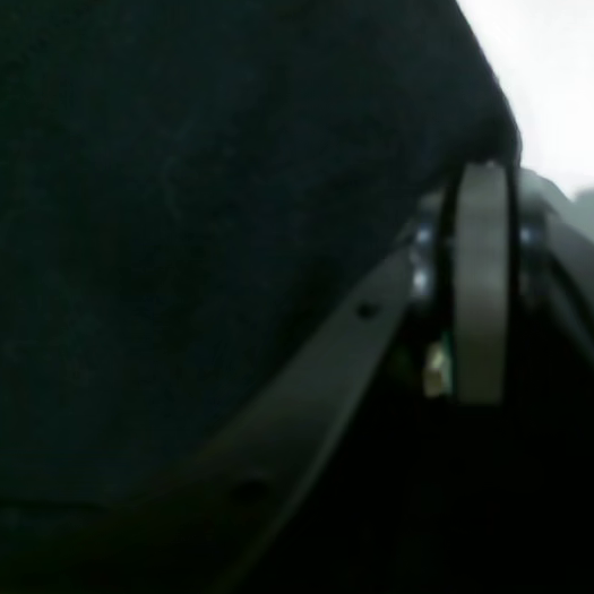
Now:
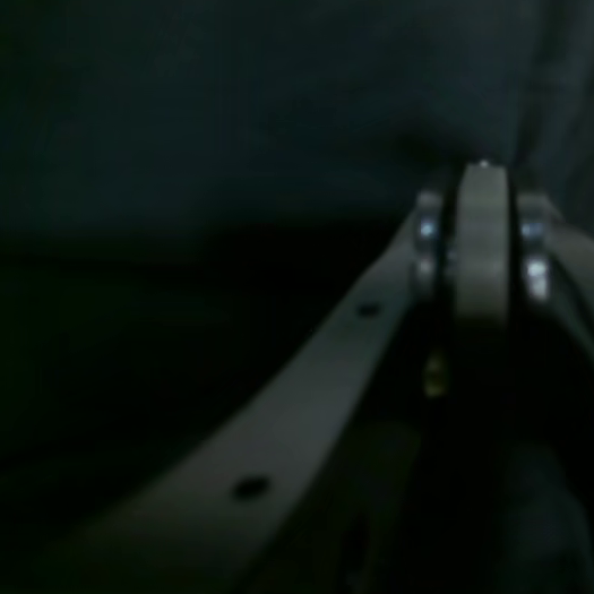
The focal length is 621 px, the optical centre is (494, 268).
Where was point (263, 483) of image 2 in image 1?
on the gripper
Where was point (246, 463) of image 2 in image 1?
on the gripper
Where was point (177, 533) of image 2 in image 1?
on the gripper
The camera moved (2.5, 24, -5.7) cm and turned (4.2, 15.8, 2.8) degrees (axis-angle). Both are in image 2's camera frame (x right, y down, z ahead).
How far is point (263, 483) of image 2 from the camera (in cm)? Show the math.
Same point in image 1: it moves with the camera, so can't triangulate
Depth ≈ 5.8 cm
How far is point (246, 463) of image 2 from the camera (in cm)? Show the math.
Same point in image 1: it moves with the camera, so can't triangulate
Depth ≈ 6.0 cm
